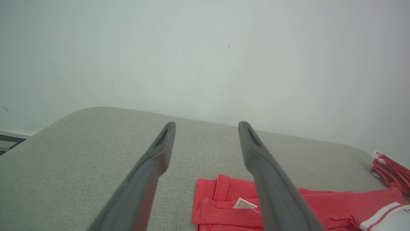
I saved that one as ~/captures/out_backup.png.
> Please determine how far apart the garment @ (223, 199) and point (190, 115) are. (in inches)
17.5 in.
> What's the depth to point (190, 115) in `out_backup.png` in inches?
25.4 in.
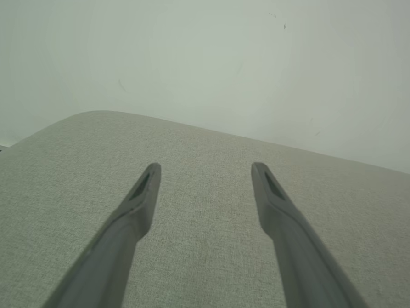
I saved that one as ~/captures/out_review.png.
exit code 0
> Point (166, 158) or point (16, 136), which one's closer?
Point (166, 158).
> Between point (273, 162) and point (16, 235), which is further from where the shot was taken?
Point (273, 162).
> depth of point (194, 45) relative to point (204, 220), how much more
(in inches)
12.5 in.
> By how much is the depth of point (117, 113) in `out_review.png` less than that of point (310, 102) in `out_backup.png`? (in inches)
6.1 in.
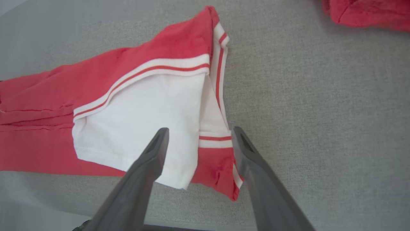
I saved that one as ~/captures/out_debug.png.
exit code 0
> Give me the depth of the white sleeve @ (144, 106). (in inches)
6.1 in.
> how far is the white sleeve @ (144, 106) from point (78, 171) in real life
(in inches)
5.0 in.
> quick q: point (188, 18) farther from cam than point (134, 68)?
Yes.
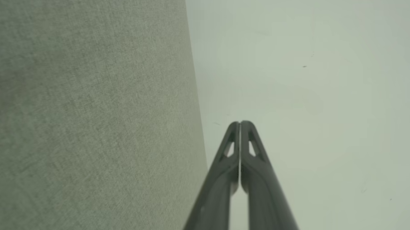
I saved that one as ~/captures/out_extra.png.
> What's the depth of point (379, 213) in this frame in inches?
22.1 in.
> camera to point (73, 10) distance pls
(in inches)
7.0 in.
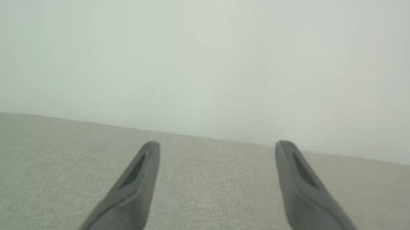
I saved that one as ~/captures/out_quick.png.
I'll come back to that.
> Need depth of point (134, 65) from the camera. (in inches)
22.1 in.
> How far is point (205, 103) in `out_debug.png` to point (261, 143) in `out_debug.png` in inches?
2.6 in.
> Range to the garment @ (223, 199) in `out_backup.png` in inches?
9.3 in.
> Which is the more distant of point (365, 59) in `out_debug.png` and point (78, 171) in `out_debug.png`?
Point (78, 171) in `out_debug.png`.
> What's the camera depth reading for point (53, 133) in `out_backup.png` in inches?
12.5 in.
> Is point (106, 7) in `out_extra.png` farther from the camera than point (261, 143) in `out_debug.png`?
Yes.
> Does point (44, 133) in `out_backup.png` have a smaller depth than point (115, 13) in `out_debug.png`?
No.
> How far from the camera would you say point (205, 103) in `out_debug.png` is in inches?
6.0 in.
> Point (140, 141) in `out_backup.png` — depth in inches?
13.0 in.
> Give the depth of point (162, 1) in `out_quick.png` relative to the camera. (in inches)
20.8 in.
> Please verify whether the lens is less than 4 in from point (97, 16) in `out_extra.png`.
No.
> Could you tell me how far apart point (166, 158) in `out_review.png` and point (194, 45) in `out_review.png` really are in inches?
14.0 in.
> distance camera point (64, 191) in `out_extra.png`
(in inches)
6.7 in.
